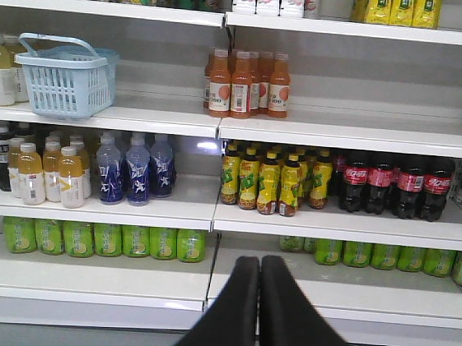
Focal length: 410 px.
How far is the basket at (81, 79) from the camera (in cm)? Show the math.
Physical size ≈ 25.0 cm
Endpoints: (24, 73), (115, 83)
Size in pixels = √((115 - 24)² + (83 - 73)²) = 92 px
Distance = focal length × physical size / size in pixels = 410 × 25.0 / 92 = 111.4 cm
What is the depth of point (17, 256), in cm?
142.8
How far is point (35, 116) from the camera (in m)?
1.12
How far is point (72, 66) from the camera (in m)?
1.02
